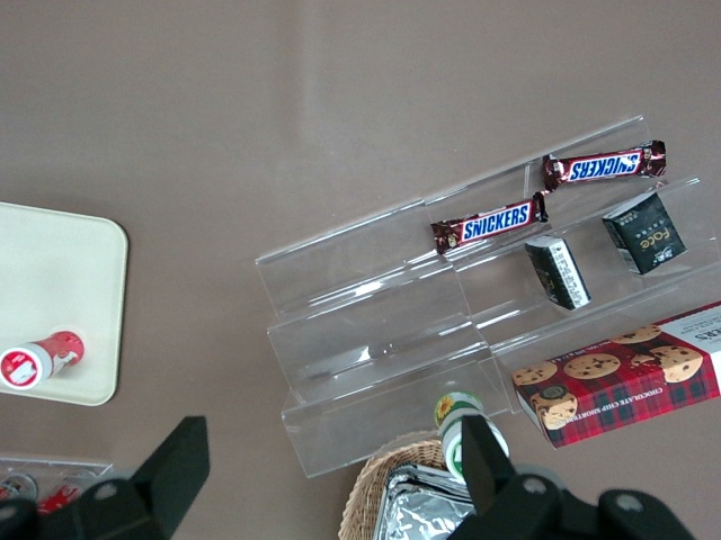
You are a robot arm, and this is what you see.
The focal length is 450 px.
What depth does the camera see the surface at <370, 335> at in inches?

Around 22.6 in

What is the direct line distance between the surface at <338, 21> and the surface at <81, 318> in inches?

Around 20.0 in

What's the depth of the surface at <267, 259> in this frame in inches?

Around 23.0 in

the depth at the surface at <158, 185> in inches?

Around 22.7 in

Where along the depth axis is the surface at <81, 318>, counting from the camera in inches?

Around 23.5 in

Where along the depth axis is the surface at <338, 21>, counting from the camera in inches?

Around 21.7 in

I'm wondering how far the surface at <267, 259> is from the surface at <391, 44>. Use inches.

Around 12.3 in

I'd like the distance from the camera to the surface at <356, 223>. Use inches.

Around 22.7 in

